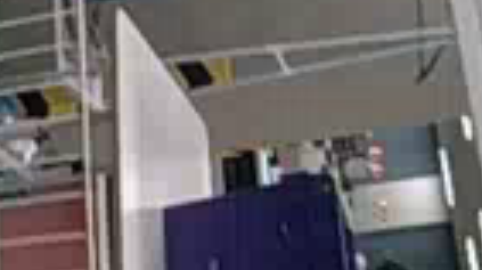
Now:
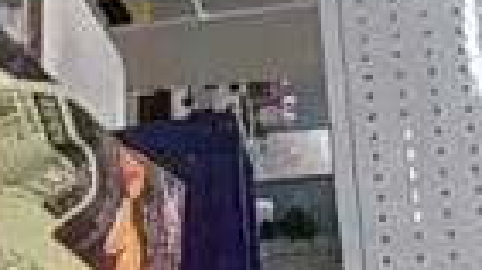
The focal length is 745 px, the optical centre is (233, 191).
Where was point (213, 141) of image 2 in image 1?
[306, 207]
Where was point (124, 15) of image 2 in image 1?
[205, 76]
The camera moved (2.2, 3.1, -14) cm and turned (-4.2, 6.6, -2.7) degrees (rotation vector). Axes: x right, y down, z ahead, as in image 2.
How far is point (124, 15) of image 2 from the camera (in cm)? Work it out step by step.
Same point in image 1: (205, 76)
Lens distortion: small
With the camera's turn undone = (205, 76) rotated by (4.2, -6.6, 2.7) degrees = (124, 14)
Disparity in y = 14 − 15 = -1 px, too small to triangulate
Depth by eye ≈ 238.5 cm
